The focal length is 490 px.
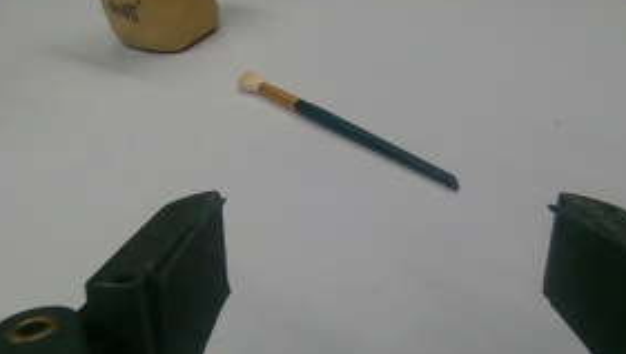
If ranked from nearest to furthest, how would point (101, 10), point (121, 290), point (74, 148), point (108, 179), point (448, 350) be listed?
point (121, 290) → point (448, 350) → point (108, 179) → point (74, 148) → point (101, 10)

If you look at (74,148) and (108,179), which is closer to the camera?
(108,179)

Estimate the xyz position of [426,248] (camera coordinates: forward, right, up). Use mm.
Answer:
(190, 46, -29)

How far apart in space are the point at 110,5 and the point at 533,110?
29.5 cm

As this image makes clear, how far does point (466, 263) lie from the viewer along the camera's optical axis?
0.594 ft

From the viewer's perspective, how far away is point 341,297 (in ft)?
0.585

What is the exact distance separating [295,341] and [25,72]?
0.320m

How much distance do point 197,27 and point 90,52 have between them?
3.56 inches

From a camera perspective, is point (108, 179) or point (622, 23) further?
point (622, 23)

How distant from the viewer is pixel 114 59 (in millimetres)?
373

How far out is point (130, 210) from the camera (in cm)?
23.5

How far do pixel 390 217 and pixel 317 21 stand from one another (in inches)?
8.73

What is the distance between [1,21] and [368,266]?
17.74 inches

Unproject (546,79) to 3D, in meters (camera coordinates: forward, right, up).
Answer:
(0.272, 0.134, 0.056)

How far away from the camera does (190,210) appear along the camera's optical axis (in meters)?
0.090

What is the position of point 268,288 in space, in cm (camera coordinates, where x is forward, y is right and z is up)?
(18.7, -1.7, -4.3)

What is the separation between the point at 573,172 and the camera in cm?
21.0

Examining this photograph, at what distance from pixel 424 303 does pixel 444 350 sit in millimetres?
20

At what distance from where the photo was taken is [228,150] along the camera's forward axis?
26.1cm

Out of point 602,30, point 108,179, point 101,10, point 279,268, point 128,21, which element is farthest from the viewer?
point 101,10

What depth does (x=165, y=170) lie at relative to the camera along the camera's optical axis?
256 mm

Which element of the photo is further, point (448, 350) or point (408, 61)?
point (408, 61)

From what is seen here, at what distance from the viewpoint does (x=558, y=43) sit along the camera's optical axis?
0.302 meters
